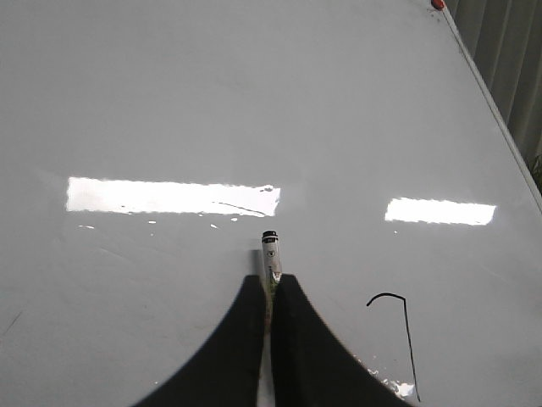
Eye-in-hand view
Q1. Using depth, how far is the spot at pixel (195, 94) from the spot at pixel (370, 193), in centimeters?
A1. 23.1 centimeters

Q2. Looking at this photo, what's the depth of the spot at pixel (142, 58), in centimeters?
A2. 42.7 centimeters

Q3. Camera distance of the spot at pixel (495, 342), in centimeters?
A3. 47.6 centimeters

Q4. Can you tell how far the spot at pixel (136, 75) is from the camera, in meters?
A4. 0.415 meters

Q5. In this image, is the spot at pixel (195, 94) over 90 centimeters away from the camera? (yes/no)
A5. no

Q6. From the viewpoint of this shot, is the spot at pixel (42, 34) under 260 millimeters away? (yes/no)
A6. no

